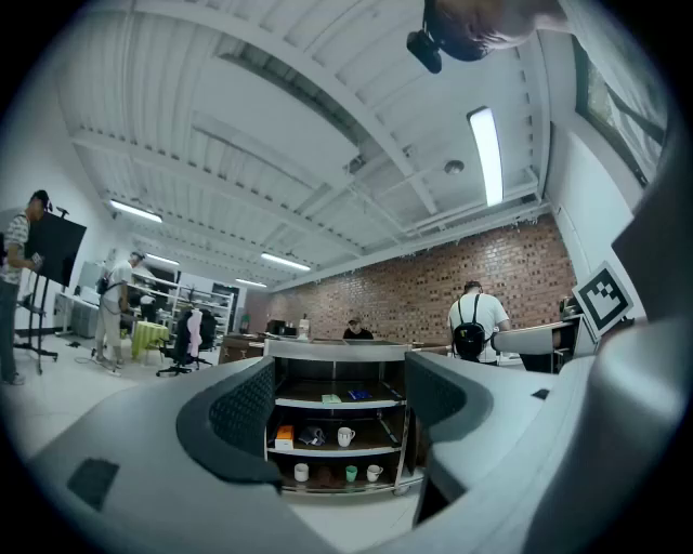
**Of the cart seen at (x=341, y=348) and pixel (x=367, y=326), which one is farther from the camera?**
pixel (x=367, y=326)

